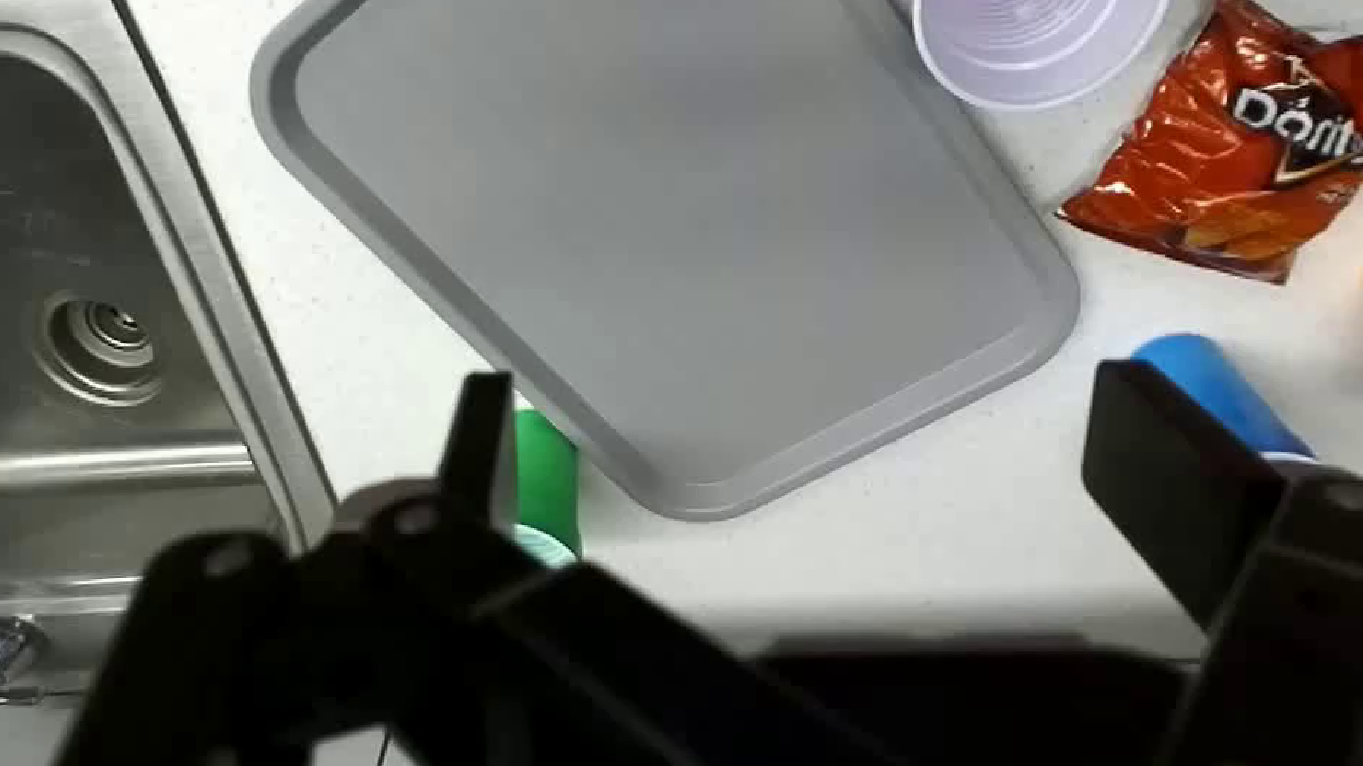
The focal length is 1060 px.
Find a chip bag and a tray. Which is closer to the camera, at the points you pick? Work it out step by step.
Chip bag: at (1271, 142), depth ≈ 49.6 cm
Tray: at (666, 142), depth ≈ 57.0 cm
Comparison: 49.6 < 57.0
Answer: chip bag
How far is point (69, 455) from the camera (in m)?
0.910
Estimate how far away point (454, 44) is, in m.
0.548
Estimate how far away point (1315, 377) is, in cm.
62.4
